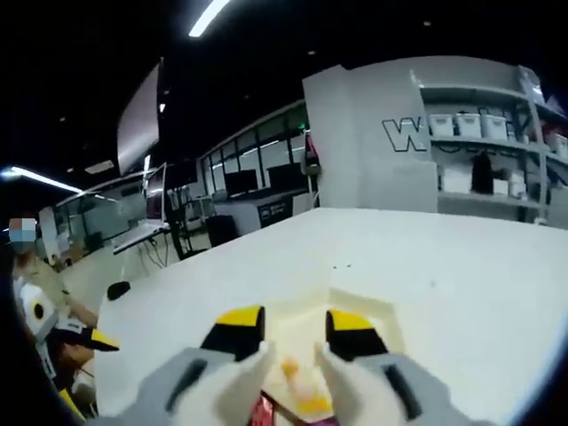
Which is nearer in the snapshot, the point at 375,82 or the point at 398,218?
the point at 398,218

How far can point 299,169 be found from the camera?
304.3cm

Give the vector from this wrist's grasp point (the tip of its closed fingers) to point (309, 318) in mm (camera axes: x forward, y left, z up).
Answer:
(144, -15, -97)

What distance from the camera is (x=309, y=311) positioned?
0.930ft

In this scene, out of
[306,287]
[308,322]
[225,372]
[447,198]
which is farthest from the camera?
[447,198]

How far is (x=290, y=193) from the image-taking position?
8.147 ft

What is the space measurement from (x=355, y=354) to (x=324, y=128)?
2.689 m

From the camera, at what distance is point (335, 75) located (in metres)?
1.950

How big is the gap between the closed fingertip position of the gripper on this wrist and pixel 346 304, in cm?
18.0

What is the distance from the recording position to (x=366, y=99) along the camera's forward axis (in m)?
1.964

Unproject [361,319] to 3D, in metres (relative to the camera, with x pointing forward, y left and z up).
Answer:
(0.091, -0.039, -0.055)

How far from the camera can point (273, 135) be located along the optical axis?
3618 mm

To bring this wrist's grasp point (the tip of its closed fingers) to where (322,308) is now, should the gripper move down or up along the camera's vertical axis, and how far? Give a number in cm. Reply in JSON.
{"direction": "down", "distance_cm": 8.7}

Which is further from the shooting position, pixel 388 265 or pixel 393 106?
pixel 393 106

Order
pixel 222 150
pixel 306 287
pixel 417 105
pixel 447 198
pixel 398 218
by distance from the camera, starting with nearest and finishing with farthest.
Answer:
pixel 306 287 → pixel 398 218 → pixel 447 198 → pixel 417 105 → pixel 222 150

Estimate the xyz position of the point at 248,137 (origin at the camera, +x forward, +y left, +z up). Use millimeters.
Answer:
(4045, 1052, 2083)

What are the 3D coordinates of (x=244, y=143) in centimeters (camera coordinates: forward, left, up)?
(417.3, 118.6, 197.9)

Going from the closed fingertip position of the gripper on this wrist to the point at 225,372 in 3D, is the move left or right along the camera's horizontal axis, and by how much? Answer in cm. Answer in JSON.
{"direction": "left", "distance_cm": 3.3}

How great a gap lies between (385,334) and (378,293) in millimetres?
114

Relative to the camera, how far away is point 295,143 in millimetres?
3359

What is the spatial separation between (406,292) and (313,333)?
0.622ft

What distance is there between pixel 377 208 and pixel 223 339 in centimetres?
102.4

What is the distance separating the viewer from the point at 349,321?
3.57 inches

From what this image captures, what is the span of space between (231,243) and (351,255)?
1.511ft

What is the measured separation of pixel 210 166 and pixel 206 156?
0.393 metres

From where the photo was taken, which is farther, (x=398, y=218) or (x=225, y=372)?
(x=398, y=218)

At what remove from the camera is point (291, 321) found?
26.6 cm
